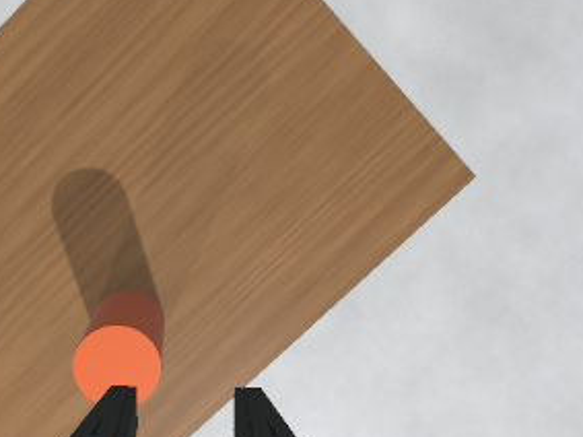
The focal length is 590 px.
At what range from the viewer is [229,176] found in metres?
0.287

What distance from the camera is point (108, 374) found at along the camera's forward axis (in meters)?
0.235

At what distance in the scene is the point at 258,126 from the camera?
286mm

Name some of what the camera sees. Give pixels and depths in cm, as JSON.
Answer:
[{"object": "cylinder", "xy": [122, 345], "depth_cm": 23.4}]

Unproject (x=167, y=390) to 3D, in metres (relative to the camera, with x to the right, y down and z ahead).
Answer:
(-0.065, 0.090, 0.298)

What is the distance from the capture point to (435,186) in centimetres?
30.6

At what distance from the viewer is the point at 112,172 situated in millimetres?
276

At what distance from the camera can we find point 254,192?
290mm

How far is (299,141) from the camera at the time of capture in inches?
11.43

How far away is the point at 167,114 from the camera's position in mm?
277
